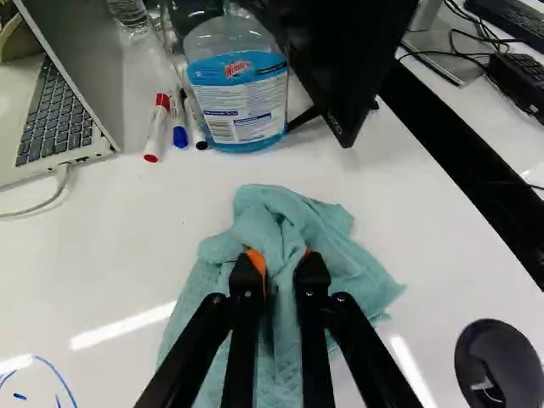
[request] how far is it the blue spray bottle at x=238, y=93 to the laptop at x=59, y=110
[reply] Between the blue spray bottle at x=238, y=93 and the laptop at x=59, y=110, the distance is 310 millimeters.
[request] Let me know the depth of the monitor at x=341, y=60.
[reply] Looking through the camera, the monitor at x=341, y=60 is about 183 millimeters away.
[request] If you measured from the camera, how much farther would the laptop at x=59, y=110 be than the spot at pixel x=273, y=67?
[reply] The laptop at x=59, y=110 is more remote from the camera than the spot at pixel x=273, y=67 by 106 millimeters.
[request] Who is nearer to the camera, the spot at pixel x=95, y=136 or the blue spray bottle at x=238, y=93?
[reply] Weighing the spot at pixel x=95, y=136 against the blue spray bottle at x=238, y=93 for camera distance, the nearer is the blue spray bottle at x=238, y=93.
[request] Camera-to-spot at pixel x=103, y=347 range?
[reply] The camera is separated from the spot at pixel x=103, y=347 by 184 millimeters.
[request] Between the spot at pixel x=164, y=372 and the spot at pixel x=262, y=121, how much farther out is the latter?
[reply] From the camera, the spot at pixel x=262, y=121 is more distant than the spot at pixel x=164, y=372 by 149 millimeters.
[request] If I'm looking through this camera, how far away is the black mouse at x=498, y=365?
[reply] The black mouse at x=498, y=365 sits 177 millimeters from the camera.
